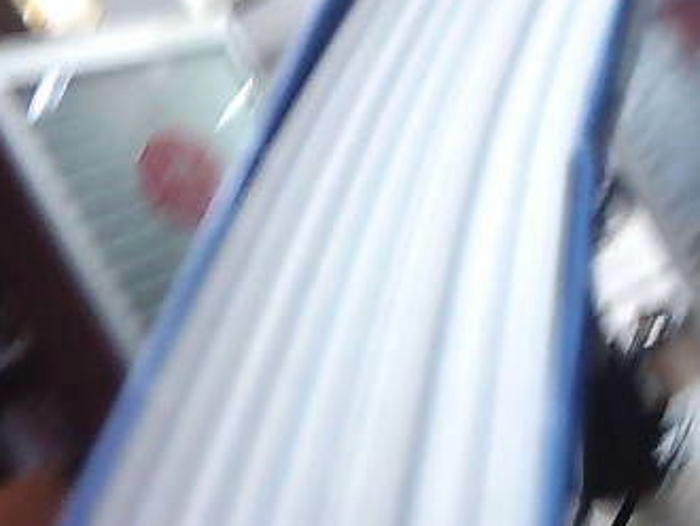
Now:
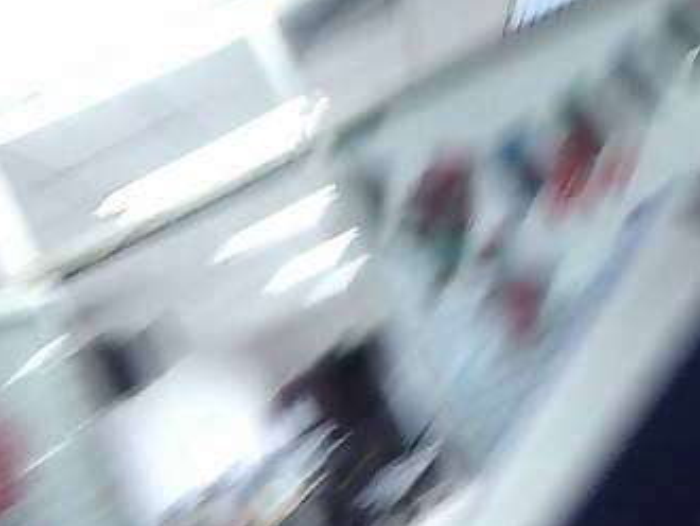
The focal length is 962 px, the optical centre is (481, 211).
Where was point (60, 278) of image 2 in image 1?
[233, 6]
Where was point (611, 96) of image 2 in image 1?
out of view
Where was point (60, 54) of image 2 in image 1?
out of view
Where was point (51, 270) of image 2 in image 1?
out of view
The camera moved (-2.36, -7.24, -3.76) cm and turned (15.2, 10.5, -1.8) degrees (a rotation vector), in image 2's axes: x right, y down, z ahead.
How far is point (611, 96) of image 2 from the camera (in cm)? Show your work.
In image 1: out of view, so can't triangulate
Estimated depth ≈ 292.8 cm
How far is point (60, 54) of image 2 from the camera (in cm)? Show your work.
In image 1: out of view, so can't triangulate
Estimated depth ≈ 307.7 cm
